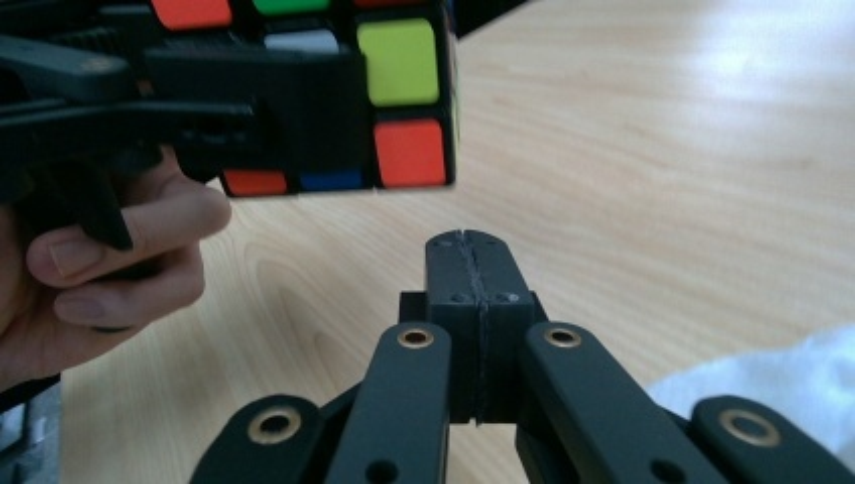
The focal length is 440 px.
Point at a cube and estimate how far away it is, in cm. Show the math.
Pixel: (404, 91)
Edges: (176, 98), (454, 98)
Apparent span = 454 - 176 = 278 px
True span ~ 4.5 cm
Distance from the camera = focal length * true span / apparent span = 440 * 4.5 / 278 = 7.1 cm
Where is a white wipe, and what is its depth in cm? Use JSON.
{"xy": [767, 388], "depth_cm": 14.0}
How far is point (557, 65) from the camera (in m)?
0.380
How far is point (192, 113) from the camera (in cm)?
6.6
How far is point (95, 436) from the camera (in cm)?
21.1
